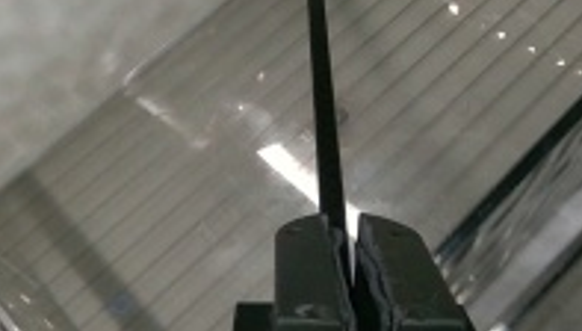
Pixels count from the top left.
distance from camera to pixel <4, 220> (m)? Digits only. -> 0.225
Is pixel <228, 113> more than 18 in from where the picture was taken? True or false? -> False.
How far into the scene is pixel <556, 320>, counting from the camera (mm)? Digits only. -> 182
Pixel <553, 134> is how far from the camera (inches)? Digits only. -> 5.1
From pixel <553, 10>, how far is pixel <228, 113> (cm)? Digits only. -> 12.2
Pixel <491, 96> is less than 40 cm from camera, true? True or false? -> True.
